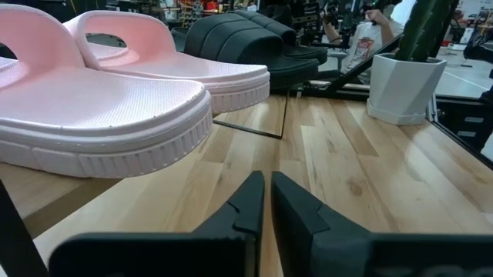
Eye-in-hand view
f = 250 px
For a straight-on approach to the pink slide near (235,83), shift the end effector 19mm left and 35mm up.
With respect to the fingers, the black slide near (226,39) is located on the left.
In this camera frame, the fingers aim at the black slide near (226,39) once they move up.
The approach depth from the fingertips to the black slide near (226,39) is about 167mm.
